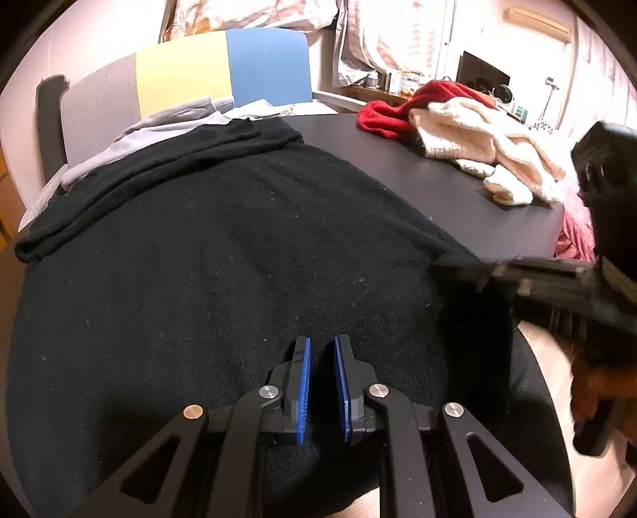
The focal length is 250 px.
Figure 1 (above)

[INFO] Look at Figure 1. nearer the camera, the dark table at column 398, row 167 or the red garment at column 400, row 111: The dark table.
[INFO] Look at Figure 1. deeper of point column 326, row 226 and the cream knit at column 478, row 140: The cream knit at column 478, row 140.
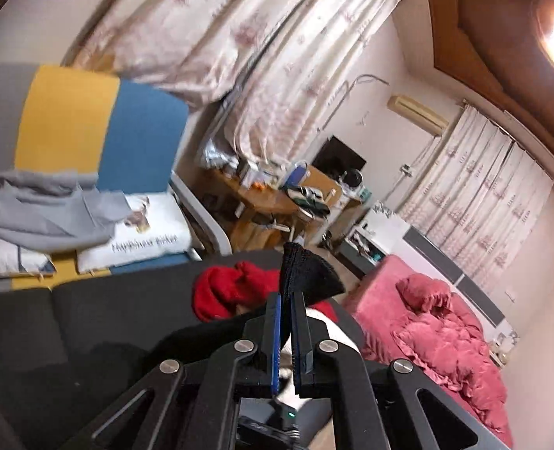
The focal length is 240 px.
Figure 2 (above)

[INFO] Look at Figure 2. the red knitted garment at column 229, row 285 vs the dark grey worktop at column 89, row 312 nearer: The dark grey worktop.
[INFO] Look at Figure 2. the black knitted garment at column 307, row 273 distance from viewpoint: 5.5 in.
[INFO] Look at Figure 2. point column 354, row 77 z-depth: 68.5 in.
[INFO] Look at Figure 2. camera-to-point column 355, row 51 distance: 52.3 in.
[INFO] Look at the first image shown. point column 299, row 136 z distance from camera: 10.9 in.
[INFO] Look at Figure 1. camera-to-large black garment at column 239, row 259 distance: 5.7 in.
